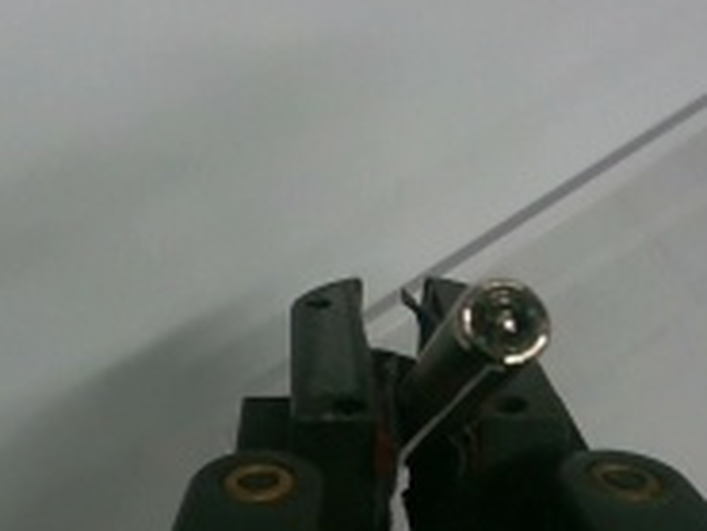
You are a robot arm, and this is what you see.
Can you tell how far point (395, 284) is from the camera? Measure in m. 0.137 metres.
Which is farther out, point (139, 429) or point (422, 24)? Point (422, 24).
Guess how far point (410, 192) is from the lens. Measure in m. 0.148 metres.
